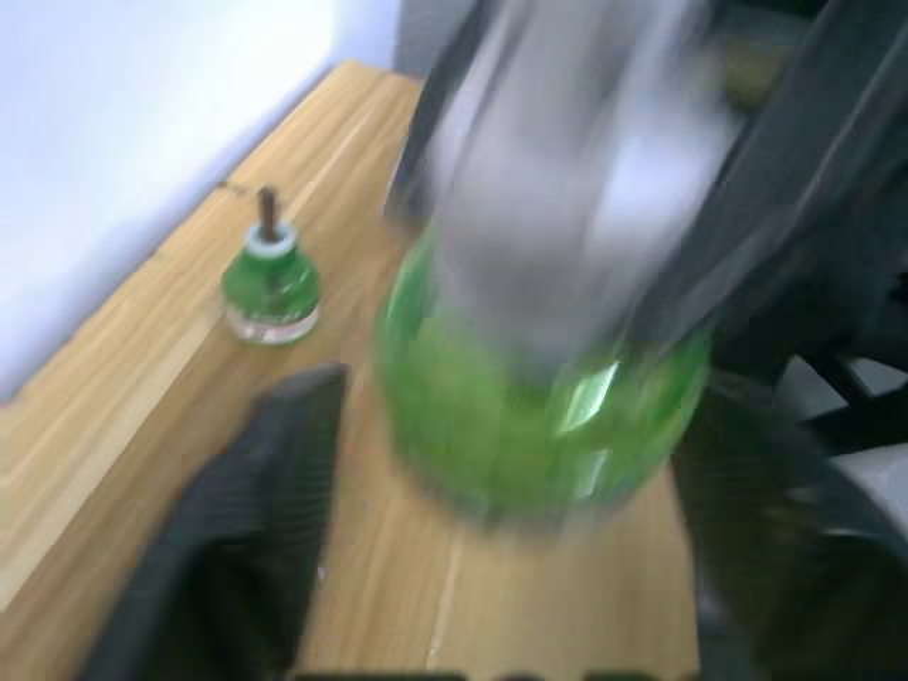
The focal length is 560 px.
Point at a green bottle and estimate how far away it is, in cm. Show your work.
Pixel: (273, 290)
Edges: (229, 266), (314, 266)
Size in the image = 314 - 229 = 85 px
True size ≈ 4.0 cm
Depth = focal length × true size / size in the image = 560 × 4.0 / 85 = 26.4 cm
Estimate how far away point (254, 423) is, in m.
0.076
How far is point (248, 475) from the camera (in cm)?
6.5
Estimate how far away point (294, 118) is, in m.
0.428
